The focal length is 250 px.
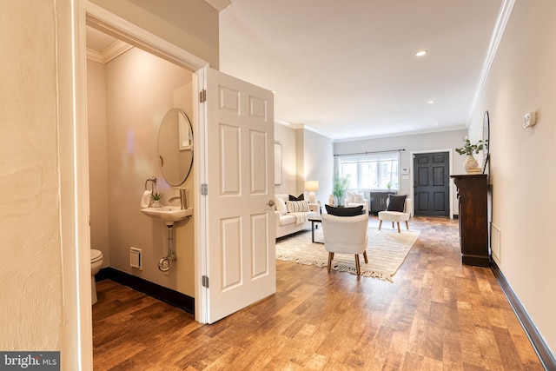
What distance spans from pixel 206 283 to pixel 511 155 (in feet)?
10.1

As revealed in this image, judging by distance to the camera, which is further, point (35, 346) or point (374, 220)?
point (374, 220)

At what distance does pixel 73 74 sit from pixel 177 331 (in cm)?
185

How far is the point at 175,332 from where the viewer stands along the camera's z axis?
196cm

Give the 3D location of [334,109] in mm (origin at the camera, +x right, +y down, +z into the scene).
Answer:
(1289, -1713, 5770)

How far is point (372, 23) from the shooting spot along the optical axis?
8.52 ft

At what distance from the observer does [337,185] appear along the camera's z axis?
8906 mm

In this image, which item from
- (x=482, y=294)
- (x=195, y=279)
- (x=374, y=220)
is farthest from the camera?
(x=374, y=220)

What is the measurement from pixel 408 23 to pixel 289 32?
1.22 metres

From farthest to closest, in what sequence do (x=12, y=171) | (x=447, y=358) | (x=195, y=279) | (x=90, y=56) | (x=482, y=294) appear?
1. (x=90, y=56)
2. (x=482, y=294)
3. (x=195, y=279)
4. (x=447, y=358)
5. (x=12, y=171)

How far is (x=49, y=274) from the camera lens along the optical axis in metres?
1.25

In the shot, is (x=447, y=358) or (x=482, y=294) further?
(x=482, y=294)

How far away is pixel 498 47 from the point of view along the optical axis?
2.93 m

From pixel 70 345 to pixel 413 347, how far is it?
2058 millimetres

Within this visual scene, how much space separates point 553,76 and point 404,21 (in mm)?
1521

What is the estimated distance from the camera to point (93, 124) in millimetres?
3049

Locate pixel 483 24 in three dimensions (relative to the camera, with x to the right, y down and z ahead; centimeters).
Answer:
(216, -169, 268)

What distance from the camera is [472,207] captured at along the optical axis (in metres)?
3.40

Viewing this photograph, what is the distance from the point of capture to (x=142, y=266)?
2721 millimetres

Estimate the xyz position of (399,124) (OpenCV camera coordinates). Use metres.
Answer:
(3.45, -1.73, 7.26)

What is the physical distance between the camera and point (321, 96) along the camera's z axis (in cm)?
488

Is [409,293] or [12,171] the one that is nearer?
[12,171]

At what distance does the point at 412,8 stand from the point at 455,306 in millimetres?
2771
